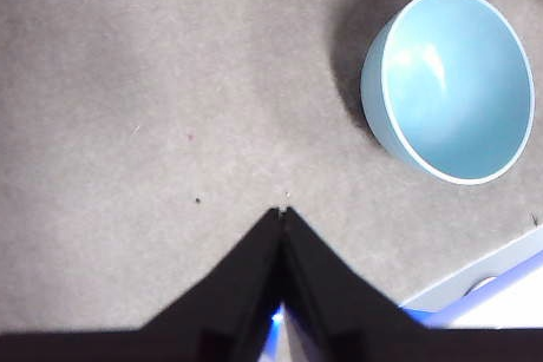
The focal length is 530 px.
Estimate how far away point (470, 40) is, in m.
0.37
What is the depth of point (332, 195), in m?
0.34
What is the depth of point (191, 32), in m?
0.32
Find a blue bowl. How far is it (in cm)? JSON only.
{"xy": [445, 76], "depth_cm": 38.7}
